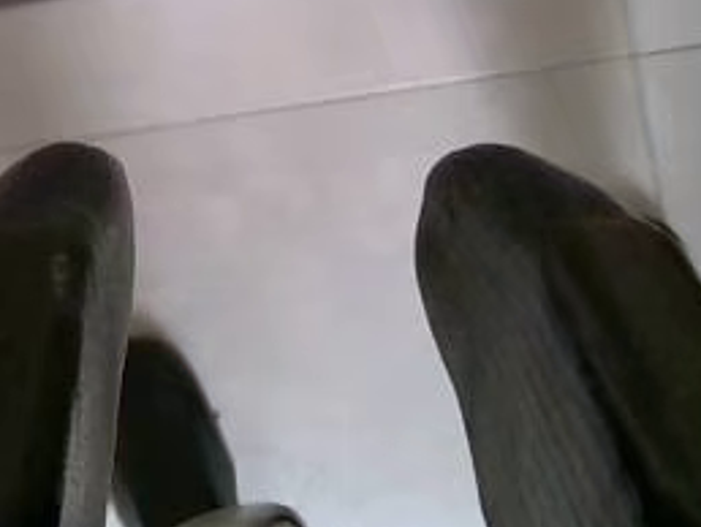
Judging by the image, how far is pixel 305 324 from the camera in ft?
2.15

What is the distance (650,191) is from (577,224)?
63.4 centimetres

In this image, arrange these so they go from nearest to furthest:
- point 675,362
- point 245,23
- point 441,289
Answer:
point 675,362 < point 441,289 < point 245,23

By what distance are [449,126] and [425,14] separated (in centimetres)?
6.8

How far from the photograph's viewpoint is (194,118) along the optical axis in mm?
633

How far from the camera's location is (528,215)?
0.269ft

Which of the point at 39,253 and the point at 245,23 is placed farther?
the point at 245,23

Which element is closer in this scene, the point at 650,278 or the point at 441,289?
the point at 650,278

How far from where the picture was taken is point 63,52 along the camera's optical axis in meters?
0.61

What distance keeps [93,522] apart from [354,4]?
23.37 inches

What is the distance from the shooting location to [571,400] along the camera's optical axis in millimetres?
71

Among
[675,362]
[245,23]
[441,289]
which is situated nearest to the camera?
[675,362]

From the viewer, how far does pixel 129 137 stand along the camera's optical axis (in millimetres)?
627

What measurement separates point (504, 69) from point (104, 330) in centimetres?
61.1

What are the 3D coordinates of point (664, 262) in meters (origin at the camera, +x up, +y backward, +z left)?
(0.000, -0.076, -0.020)

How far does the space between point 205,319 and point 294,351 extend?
0.06 metres

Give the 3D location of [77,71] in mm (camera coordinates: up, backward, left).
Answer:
(111, -617, 158)

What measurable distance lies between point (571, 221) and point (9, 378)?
0.04 m

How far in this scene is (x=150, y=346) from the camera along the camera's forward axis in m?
0.64

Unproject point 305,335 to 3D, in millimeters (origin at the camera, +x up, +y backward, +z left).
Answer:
(-40, -656, 28)

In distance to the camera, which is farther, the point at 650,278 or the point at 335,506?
the point at 335,506

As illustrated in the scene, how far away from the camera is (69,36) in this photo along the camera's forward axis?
614 mm

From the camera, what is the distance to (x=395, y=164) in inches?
25.97
